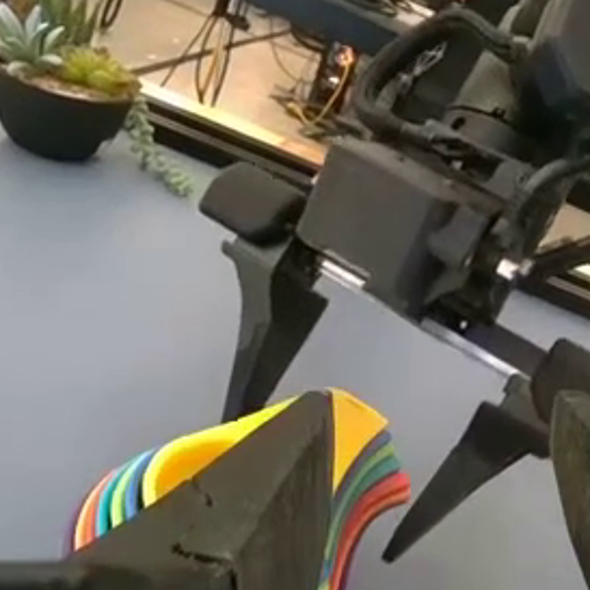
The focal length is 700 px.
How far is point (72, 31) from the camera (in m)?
0.510
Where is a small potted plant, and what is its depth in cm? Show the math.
Location: (65, 89)
Edge pixels: (5, 128), (128, 69)
Apparent size = √((128 - 5)² + (128 - 69)²) = 136 px
Actual size ≈ 9.9 cm
Distance = focal length · actual size / apparent size = 700 · 9.9 / 136 = 51.0 cm
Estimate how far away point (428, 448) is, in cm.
39.1
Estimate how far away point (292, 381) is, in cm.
40.0
